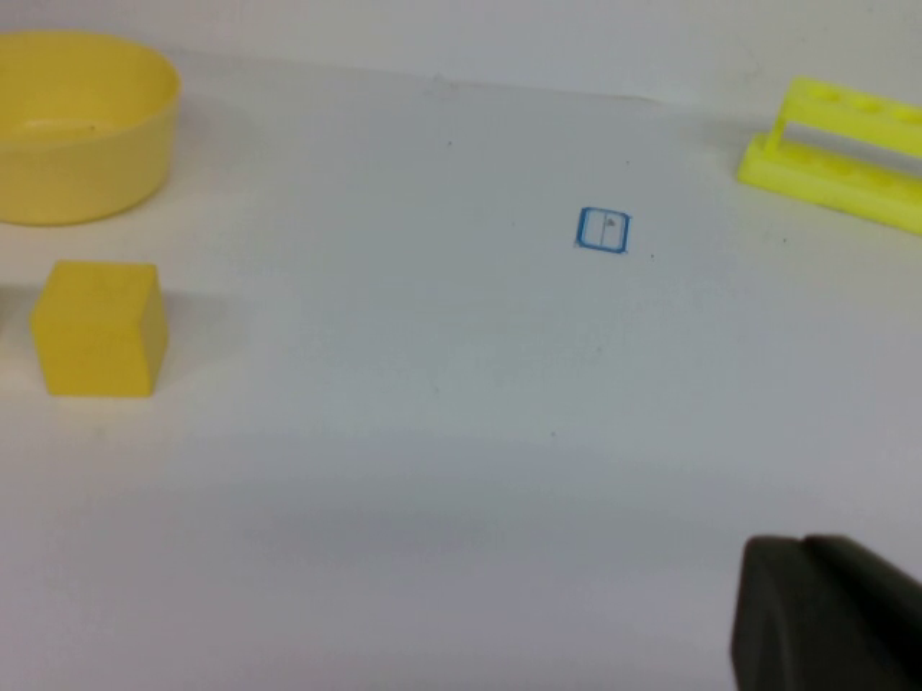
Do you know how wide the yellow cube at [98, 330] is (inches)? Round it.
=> about 2 in
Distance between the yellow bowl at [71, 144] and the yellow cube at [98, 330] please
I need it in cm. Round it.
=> about 11 cm
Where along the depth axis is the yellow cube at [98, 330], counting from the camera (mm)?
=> about 306 mm
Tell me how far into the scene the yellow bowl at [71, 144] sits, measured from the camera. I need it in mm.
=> about 371 mm
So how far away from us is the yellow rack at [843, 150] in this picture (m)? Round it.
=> about 0.52 m
